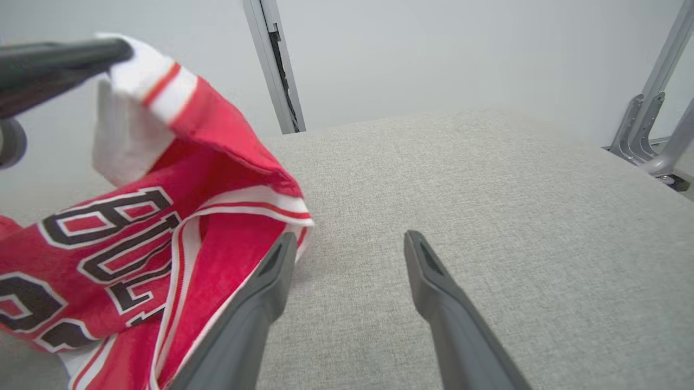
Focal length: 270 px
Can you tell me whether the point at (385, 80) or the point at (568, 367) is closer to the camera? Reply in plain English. Weighing the point at (385, 80) against the point at (568, 367) for camera distance, the nearer is the point at (568, 367).
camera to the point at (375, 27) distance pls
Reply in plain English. The point at (375, 27) lies at roughly 19.3 inches from the camera.
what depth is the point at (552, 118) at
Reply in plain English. The distance from the camera to the point at (552, 118) is 26.1 inches.
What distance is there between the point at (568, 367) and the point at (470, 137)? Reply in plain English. As the crow flies, the point at (568, 367) to the point at (470, 137) is 9.6 inches.
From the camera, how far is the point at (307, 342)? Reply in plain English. The distance from the camera to the point at (307, 342) is 6.1 inches.
